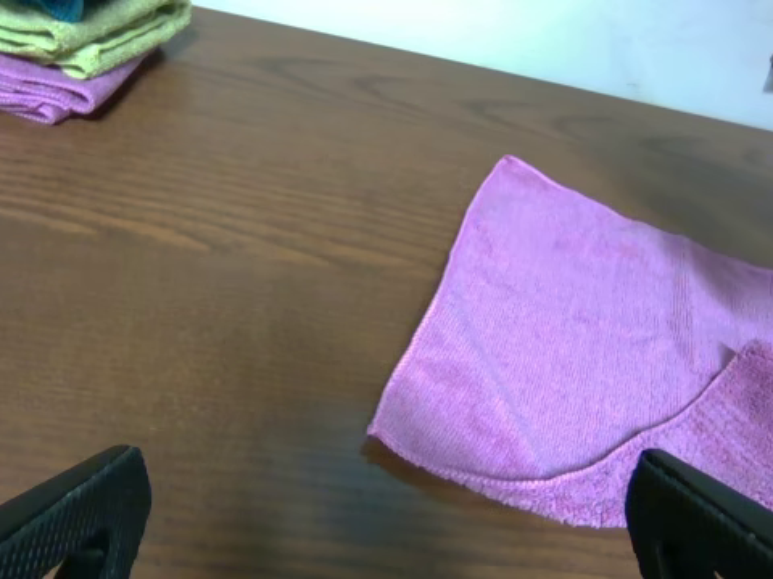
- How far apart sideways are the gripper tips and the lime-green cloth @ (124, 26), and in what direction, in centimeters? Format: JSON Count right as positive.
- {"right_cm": -19.4}
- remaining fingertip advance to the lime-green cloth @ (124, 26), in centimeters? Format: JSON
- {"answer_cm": 36.2}
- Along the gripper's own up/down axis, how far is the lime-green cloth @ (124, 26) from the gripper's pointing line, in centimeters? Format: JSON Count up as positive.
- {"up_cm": 7.9}
